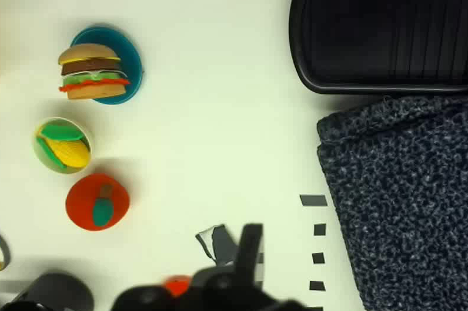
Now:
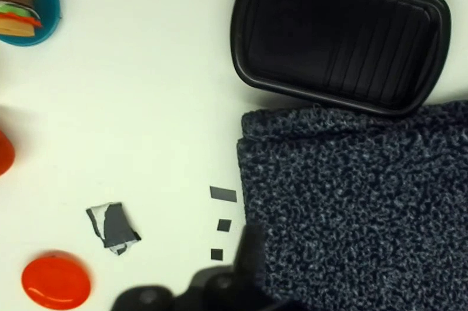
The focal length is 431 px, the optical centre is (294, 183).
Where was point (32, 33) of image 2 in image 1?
[123, 91]
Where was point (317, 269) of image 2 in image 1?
[419, 258]
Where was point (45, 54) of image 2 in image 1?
[137, 106]
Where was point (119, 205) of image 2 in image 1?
[222, 226]
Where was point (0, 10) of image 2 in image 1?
[96, 78]
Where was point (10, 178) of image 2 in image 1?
[130, 218]
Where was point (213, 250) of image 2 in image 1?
[314, 255]
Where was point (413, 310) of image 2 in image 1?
out of view
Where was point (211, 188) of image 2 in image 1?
[301, 196]
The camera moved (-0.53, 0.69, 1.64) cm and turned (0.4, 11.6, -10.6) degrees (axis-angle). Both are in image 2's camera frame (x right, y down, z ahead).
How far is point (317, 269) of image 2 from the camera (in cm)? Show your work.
Same point in image 1: (419, 258)
Lens distortion: small
Corrected for the turn = (419, 258) rotated by (-0.4, -11.6, 10.6) degrees = (314, 272)
Disparity in x = 314 - 317 = -3 px, too small to triangulate
Estimated depth: about 59.0 cm
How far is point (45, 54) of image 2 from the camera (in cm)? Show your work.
Same point in image 1: (137, 106)
Lens distortion: small
Corrected for the turn = (137, 106) rotated by (-0.4, -11.6, 10.6) degrees = (49, 63)
Disparity in y = 63 - 54 = 9 px, too small to triangulate
Estimated depth: about 52.9 cm
